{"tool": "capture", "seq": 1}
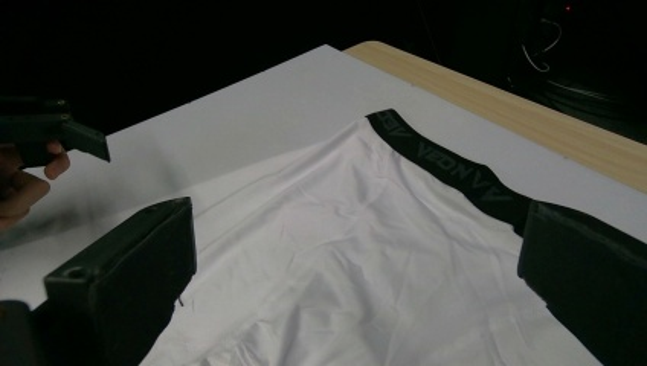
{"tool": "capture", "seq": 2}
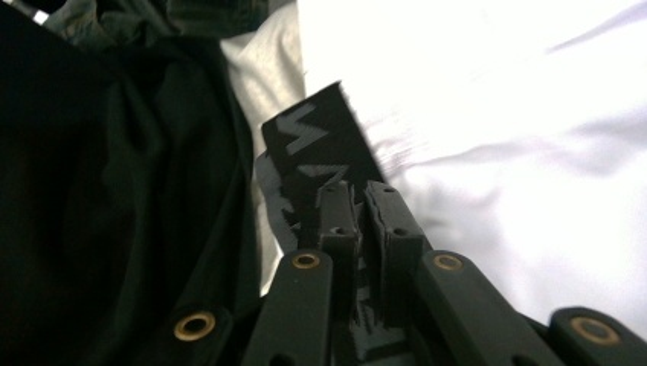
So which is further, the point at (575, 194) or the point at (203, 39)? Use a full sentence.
Checking the point at (575, 194) against the point at (203, 39), the farther from the camera turns out to be the point at (203, 39).
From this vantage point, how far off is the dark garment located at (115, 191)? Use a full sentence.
The dark garment located at (115, 191) has a depth from the camera of 0.260 meters.
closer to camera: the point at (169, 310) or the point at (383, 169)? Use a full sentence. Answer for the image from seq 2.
Comparing the point at (169, 310) and the point at (383, 169), the smaller distance from the camera belongs to the point at (383, 169).
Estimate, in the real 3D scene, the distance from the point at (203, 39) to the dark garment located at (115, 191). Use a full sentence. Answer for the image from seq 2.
The segment joining the point at (203, 39) and the dark garment located at (115, 191) has a length of 0.207 meters.
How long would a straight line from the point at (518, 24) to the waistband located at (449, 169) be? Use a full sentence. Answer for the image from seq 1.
distance from the point at (518, 24) to the waistband located at (449, 169) is roughly 1.259 meters
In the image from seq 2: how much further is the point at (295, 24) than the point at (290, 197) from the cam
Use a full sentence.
The depth gap between the point at (290, 197) and the farther point at (295, 24) is 0.152 meters.
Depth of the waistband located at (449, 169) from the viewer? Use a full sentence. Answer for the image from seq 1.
The z-distance from the camera to the waistband located at (449, 169) is 0.306 meters.
